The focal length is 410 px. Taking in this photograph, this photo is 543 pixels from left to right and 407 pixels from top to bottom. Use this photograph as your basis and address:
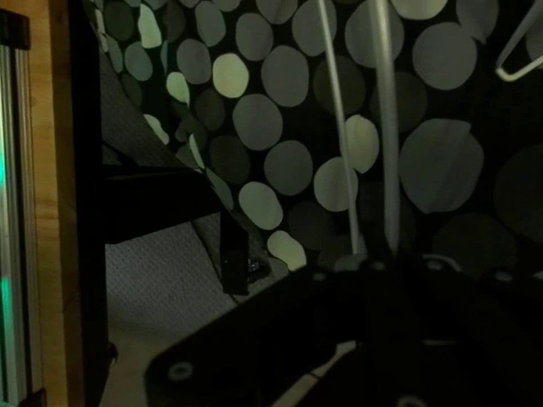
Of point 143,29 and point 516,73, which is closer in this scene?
point 516,73

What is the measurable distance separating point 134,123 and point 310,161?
1035 mm

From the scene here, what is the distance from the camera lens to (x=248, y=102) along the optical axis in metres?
0.425

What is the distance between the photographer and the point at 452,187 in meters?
0.366

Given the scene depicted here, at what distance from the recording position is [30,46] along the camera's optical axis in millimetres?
522

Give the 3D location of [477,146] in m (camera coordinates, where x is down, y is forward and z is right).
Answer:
(-0.050, 0.354, 0.182)

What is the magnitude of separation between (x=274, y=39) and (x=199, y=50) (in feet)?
0.261

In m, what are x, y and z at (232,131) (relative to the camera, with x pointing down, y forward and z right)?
(-0.075, 0.438, -0.040)

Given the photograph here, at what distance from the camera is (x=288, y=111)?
0.418m

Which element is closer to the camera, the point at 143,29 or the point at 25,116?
the point at 143,29

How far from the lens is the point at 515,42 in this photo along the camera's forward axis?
293 millimetres

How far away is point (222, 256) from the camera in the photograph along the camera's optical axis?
1205 mm

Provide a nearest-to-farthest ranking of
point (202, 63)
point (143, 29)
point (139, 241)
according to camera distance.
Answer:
point (202, 63), point (143, 29), point (139, 241)

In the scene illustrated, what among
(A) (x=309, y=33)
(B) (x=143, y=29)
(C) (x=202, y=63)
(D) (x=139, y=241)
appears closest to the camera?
(A) (x=309, y=33)

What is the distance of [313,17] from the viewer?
388 millimetres

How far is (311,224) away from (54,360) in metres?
0.405

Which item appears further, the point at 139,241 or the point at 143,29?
the point at 139,241

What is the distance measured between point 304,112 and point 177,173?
0.467 m

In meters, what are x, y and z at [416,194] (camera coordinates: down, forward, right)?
(-0.008, 0.377, 0.135)

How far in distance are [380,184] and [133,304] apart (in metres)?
1.298

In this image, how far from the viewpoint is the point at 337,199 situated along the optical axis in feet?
1.386

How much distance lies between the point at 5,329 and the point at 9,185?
182mm

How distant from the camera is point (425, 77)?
353mm
